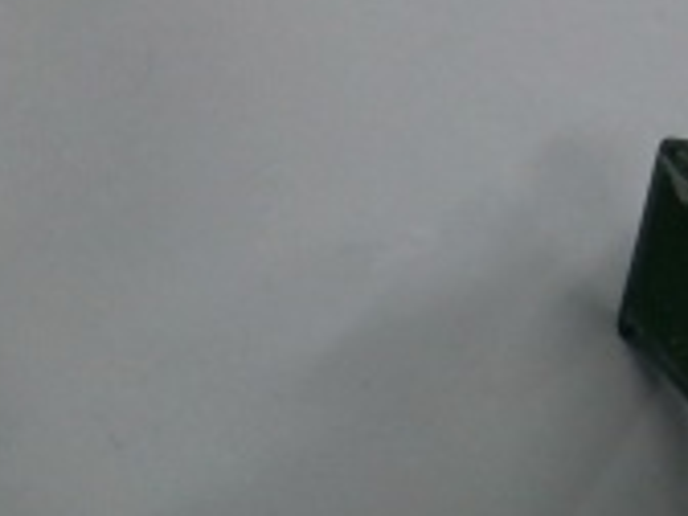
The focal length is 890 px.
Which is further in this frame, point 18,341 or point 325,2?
point 325,2

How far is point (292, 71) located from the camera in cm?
13.5

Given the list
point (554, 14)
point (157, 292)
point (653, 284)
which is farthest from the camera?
point (554, 14)

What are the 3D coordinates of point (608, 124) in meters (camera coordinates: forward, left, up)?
(0.143, -0.039, 0.020)

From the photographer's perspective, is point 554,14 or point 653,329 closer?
point 653,329

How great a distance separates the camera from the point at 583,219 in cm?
13.9

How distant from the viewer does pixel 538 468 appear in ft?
0.426

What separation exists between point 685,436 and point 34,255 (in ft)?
0.307

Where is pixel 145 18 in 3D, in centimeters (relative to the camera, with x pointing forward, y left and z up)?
(13.2, 3.0, 3.7)

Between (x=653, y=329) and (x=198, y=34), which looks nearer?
(x=653, y=329)

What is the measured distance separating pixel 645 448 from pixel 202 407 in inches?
2.39

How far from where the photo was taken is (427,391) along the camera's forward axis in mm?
129

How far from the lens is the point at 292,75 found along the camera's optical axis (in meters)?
0.135

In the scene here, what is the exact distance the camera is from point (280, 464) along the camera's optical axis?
0.122m

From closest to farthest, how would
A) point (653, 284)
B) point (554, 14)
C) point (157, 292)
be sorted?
point (653, 284) < point (157, 292) < point (554, 14)

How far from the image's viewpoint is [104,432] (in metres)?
0.118

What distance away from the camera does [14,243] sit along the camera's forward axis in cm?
12.1

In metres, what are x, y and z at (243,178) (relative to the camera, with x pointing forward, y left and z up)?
(0.130, 0.015, 0.012)

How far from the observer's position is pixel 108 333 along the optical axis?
121 mm

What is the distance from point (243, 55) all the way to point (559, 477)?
0.244 feet

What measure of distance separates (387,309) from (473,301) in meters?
0.012

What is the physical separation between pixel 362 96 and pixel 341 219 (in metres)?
0.020

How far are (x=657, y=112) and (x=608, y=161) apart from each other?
1.2 cm
